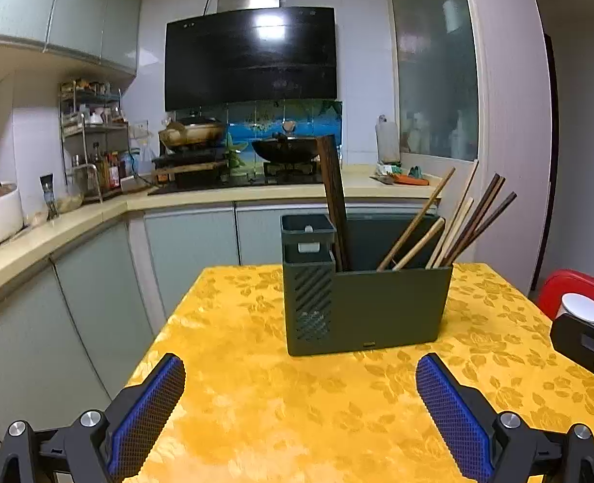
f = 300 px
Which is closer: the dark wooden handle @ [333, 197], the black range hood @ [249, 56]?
The dark wooden handle.

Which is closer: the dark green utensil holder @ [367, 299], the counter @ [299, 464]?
The counter.

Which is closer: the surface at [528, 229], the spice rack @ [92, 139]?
The surface at [528, 229].

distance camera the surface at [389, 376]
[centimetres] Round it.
31 centimetres.

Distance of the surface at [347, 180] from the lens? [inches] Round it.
47 inches.

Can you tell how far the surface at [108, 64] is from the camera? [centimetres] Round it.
105 centimetres.

